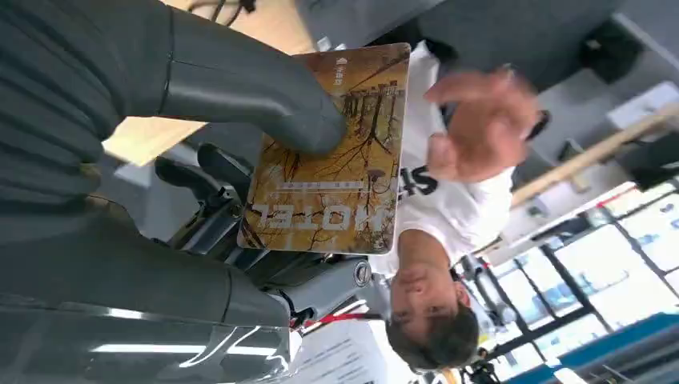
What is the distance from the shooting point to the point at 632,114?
208.2 centimetres

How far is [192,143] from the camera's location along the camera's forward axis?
5.628ft

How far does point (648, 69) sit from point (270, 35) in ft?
8.873

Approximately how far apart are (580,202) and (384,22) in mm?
2512

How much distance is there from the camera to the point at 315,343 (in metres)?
6.884

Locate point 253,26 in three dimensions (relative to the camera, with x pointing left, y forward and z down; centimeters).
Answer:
(12.0, 48.0, -23.5)

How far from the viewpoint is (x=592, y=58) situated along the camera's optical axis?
2.418 metres

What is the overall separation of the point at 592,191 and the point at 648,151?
15.83 inches

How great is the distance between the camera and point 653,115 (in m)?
2.060

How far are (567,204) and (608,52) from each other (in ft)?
3.480

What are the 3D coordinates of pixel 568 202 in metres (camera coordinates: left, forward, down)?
(-1.648, 2.472, 0.057)

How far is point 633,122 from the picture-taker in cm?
207.6

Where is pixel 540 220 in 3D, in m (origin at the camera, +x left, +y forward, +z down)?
(-1.473, 2.523, 0.188)

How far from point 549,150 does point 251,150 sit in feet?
6.693

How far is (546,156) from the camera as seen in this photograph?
242.6 cm

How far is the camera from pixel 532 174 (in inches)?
96.70

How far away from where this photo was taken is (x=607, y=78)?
2.368 m
